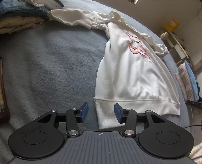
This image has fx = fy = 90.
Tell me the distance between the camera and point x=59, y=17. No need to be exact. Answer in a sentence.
From the look of it, point x=59, y=17 is 23 centimetres from the camera.

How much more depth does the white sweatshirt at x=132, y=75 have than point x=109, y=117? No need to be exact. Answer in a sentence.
In this image, the white sweatshirt at x=132, y=75 is behind point x=109, y=117 by roughly 10 centimetres.

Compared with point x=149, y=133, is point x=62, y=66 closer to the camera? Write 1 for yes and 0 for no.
0

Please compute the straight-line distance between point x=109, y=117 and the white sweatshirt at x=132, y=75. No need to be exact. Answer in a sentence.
The 3D distance between point x=109, y=117 and the white sweatshirt at x=132, y=75 comes to 16 centimetres.

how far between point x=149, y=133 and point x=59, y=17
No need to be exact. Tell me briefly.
Going straight from point x=149, y=133 to point x=59, y=17 covers 35 centimetres.

